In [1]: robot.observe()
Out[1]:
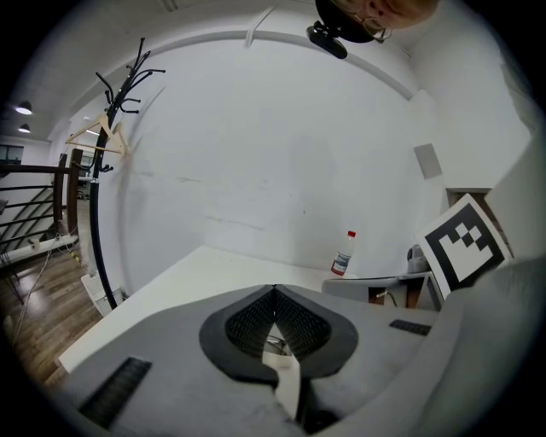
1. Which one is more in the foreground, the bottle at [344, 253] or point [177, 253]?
bottle at [344, 253]
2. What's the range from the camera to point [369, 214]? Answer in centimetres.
59.2
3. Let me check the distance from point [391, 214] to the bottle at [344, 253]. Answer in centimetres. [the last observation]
43.2
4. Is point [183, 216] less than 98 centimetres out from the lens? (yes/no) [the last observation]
Yes
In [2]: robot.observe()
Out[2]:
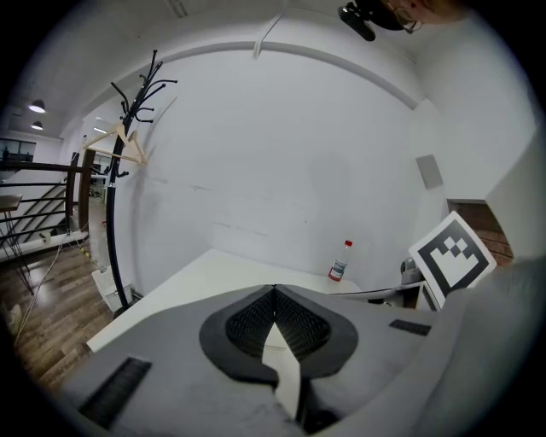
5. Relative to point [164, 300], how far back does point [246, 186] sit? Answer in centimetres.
37.6
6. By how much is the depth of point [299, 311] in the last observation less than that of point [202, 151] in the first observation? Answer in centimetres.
46.4
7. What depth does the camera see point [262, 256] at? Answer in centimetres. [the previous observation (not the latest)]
59.3
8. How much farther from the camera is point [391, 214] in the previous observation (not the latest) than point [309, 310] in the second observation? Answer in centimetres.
53.2
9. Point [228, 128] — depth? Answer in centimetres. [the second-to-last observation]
52.8
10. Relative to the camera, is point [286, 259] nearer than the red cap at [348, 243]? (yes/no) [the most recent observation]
No
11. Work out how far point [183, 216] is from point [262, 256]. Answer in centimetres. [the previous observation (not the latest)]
43.6
